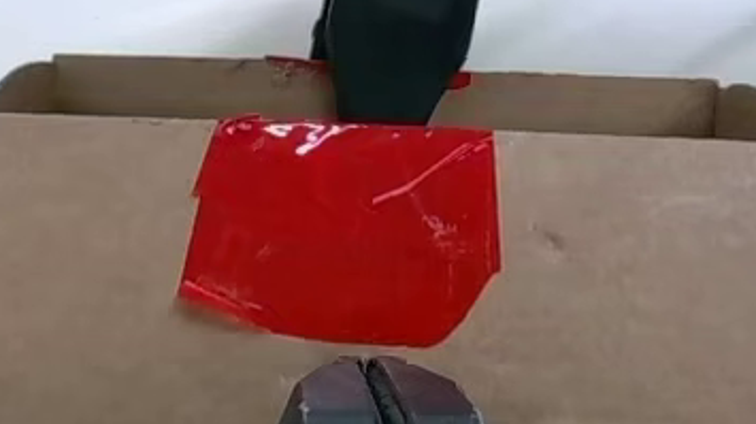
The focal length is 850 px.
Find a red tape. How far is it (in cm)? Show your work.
Location: (339, 233)
Edges: (194, 224), (498, 241)
Apparent span = √((498 − 194)² + (241 − 224)²) = 304 px
Physical span ≈ 4.3 cm
Depth = focal length × physical span / apparent span = 850 × 4.3 / 304 = 12.0 cm
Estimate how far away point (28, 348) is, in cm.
11.2
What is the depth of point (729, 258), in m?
0.114
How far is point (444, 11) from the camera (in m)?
0.169
